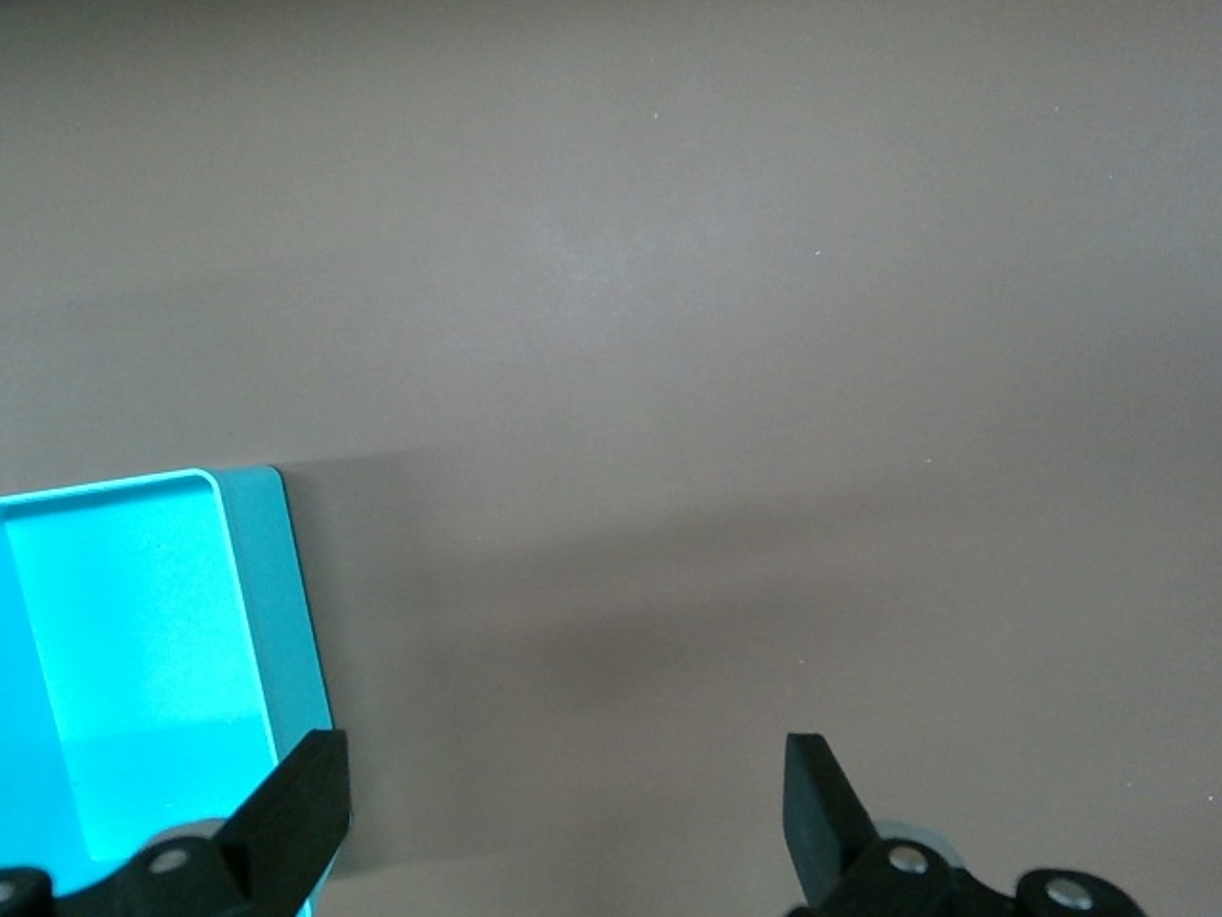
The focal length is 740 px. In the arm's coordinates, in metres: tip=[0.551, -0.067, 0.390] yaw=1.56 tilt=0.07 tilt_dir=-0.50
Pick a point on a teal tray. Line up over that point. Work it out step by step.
Teal tray: pixel (266, 574)
Going straight down, the gripper lands at: (620, 470)
Gap right in the image ~ -0.249 m
Gap up in the image ~ -0.061 m
Image right, in the arm's axes = (cos(yaw), sin(yaw)) = (cos(1.56), sin(1.56)) = (0.011, 1.000)
Image up, in the arm's axes = (-sin(yaw), cos(yaw)) = (-1.000, 0.011)
Move = gap right * image right + gap up * image up = -0.249 * (0.011, 1.000) + (-0.061) * (-1.000, 0.011) = (0.058, -0.250) m
Goal = tip + move = (0.551, -0.067) + (0.058, -0.250) = (0.609, -0.317) m
Distance to move = sqrt(0.058**2 + (-0.250)**2) = 0.257 m
Lined up already (within 0.02 m)? 0.257 >= 0.02, so no
